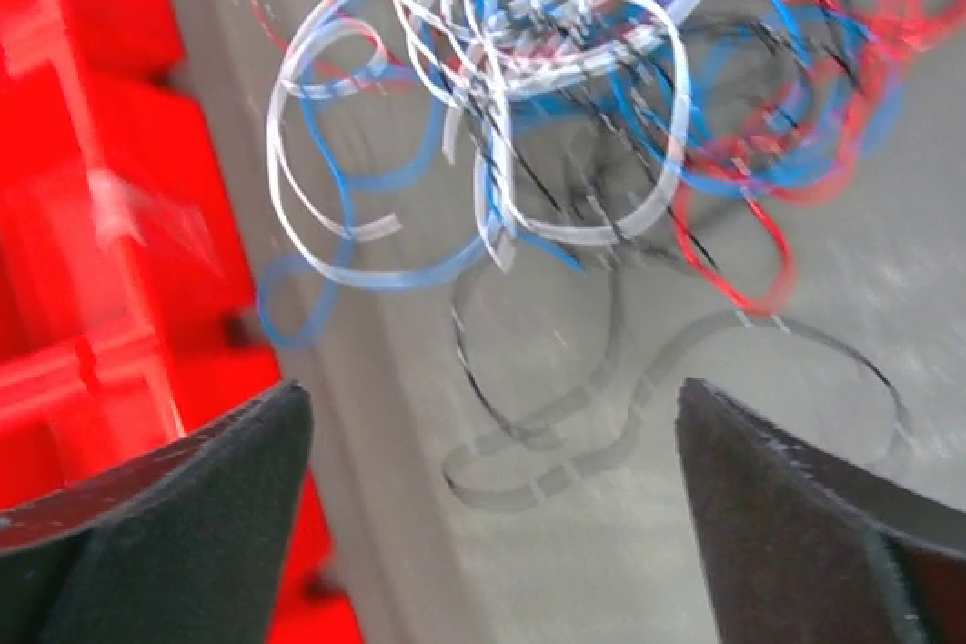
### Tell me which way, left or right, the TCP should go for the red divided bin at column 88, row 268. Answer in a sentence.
I'd say left.

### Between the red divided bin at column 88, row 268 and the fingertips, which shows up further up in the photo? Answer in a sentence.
In the photo, the red divided bin at column 88, row 268 appears further up.

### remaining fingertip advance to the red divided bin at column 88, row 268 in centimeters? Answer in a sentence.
I'd say 16.1 cm.

